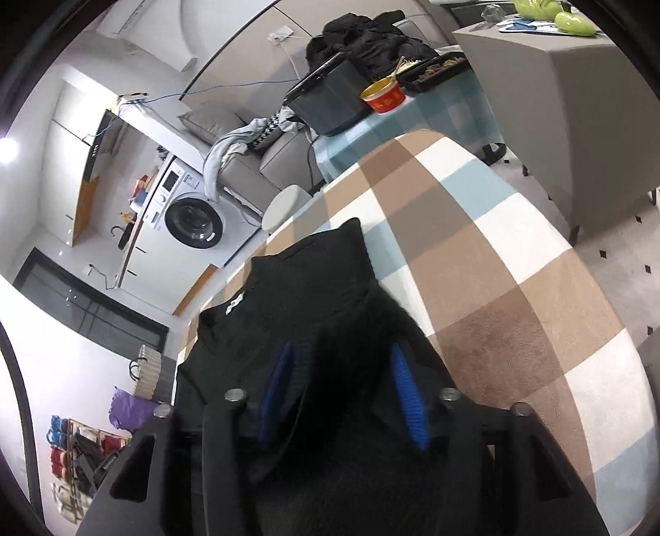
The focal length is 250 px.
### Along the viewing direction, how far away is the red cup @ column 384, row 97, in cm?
55 cm

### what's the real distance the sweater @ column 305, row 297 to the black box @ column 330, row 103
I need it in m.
0.68 m

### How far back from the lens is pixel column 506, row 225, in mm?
159 mm

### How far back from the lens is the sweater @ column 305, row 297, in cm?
26 cm

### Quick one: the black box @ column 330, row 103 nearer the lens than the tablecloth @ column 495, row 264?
No

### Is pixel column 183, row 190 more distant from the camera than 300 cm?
No

